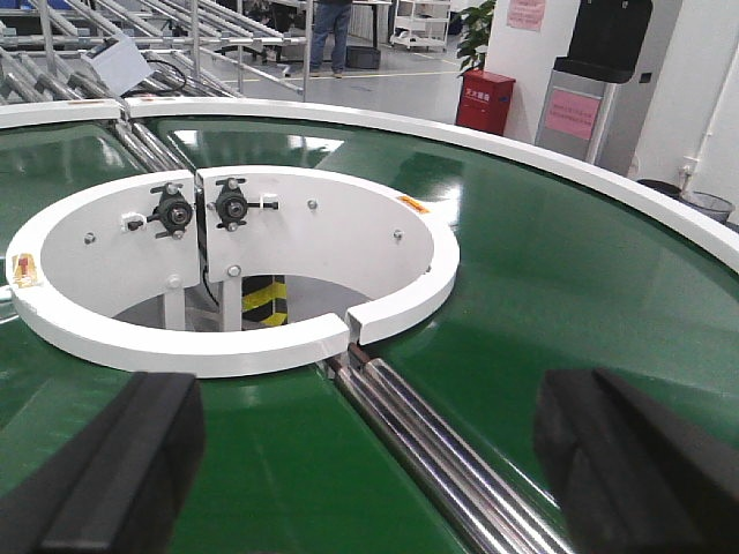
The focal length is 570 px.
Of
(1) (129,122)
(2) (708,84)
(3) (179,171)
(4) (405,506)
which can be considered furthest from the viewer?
(2) (708,84)

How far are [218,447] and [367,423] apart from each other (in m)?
0.15

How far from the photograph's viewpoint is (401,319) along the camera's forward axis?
71.4cm

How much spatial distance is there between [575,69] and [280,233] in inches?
99.31

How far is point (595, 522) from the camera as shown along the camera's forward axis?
9.4cm

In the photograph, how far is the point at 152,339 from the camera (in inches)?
23.99

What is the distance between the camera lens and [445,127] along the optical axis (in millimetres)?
1548

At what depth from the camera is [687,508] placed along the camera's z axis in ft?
0.27

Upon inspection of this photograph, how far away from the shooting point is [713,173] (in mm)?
3077

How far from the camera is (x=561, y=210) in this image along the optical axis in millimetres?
1178

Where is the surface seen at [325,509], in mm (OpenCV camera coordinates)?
(-36, 217, 494)

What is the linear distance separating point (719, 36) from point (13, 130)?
10.484ft

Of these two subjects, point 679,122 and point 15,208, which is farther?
point 679,122

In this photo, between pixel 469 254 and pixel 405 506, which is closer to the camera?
pixel 405 506

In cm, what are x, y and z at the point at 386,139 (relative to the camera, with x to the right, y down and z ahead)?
(5.1, -32.3, 151.6)

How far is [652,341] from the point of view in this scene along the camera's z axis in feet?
2.57

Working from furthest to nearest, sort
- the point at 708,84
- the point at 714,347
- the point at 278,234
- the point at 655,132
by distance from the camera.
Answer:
the point at 655,132
the point at 708,84
the point at 278,234
the point at 714,347

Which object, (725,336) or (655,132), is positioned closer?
(725,336)

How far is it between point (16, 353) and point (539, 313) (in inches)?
26.01

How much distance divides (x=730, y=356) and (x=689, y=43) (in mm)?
2871

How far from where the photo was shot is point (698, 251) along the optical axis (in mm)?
1067

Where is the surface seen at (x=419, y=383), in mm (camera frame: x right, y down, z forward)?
(61, 143, 655)

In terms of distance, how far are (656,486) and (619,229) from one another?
1.13 m
